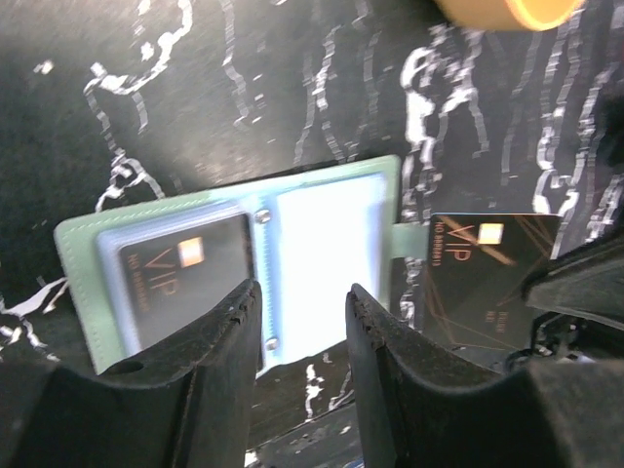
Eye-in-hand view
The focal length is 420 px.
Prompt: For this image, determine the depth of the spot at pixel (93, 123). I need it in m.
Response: Around 0.144 m.

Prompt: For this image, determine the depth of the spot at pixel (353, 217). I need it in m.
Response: Around 0.213 m.

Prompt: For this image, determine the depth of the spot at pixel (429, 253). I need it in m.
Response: Around 0.192 m.

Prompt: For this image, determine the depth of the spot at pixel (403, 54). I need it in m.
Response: Around 0.206 m.

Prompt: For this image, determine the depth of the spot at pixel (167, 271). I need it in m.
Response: Around 0.169 m.

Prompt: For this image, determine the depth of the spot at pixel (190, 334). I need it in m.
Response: Around 0.094 m.

